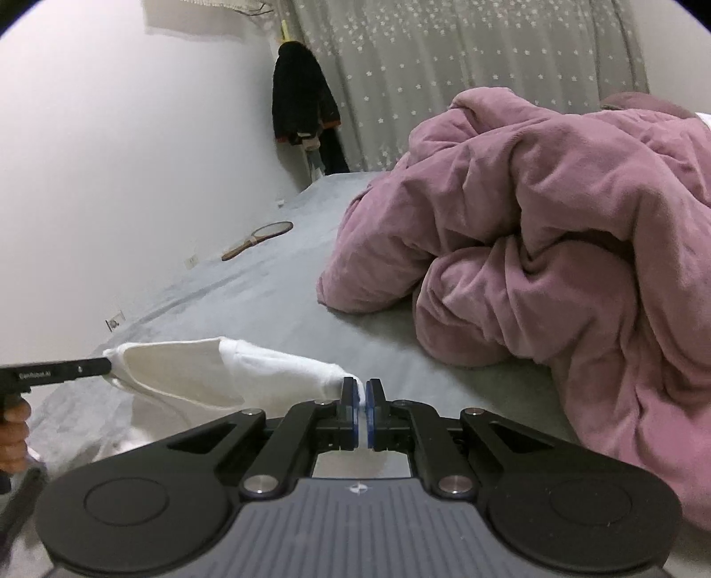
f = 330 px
(1) Depth estimate for the spot at (267, 315), please.
Solution: 19.8 in
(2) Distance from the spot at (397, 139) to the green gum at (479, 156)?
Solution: This photo doesn't show any green gum.
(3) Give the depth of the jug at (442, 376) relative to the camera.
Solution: I don't see a jug.
(4) Identify the one closer to the camera: the crumpled pink duvet at (555, 231) or the spot at (215, 84).
Solution: the crumpled pink duvet at (555, 231)
(5) please estimate depth for the spot at (434, 353)
Solution: 12.8 in
